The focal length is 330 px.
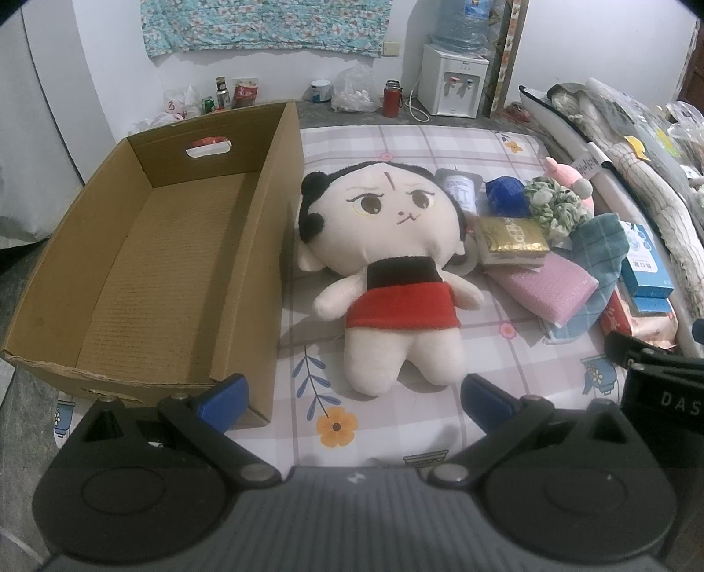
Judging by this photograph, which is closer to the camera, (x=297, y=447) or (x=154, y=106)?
(x=297, y=447)

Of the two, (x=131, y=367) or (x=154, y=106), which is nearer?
(x=131, y=367)

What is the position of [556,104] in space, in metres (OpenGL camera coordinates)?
(0.411, 0.406, -0.491)

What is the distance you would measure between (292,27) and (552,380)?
1763 millimetres

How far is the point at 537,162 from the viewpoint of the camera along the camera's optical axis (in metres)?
0.51

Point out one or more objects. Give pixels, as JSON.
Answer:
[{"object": "water dispenser", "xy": [454, 86]}]

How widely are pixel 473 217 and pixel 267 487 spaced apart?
0.37 meters

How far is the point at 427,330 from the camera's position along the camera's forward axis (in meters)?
0.27

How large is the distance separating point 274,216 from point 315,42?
5.114 ft

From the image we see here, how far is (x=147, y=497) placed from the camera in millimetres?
47

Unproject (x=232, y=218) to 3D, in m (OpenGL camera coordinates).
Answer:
(-0.169, 0.118, -0.427)

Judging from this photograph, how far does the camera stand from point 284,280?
347mm

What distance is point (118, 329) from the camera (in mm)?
339

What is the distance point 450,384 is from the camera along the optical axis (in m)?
0.28

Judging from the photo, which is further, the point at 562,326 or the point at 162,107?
the point at 162,107

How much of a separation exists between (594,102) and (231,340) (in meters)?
0.69

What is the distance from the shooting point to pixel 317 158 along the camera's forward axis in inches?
19.44

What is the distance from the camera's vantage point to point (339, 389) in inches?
11.64
